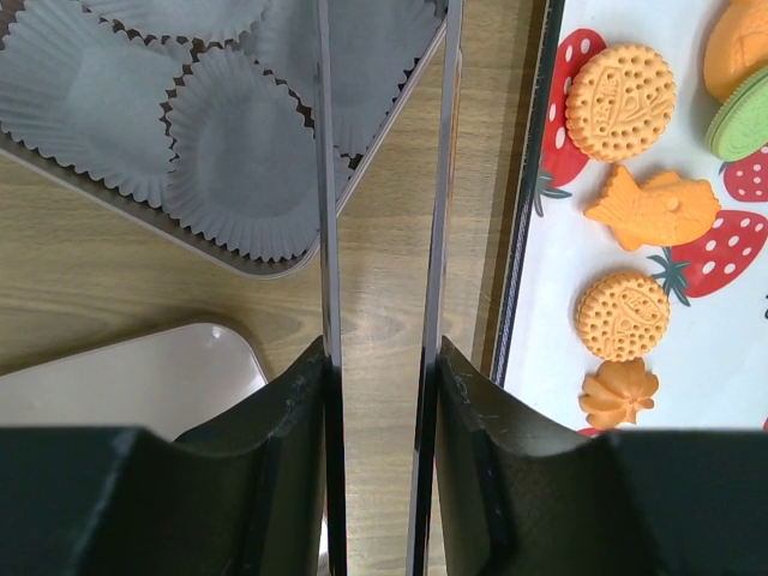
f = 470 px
If the wrist turned the camera toward the orange cookie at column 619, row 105, would it be turning right or left?
right
Turning the photo upside down by spinning it 180 degrees, on which side would the orange cookie appear, right or left?
left
If this photo were rotated 180 degrees, would the tray at column 708, row 363 end up left of centre?
yes
If you pull the tray at column 708, row 363 toward the centre of the photo, on which side of it are you, left or right?
left
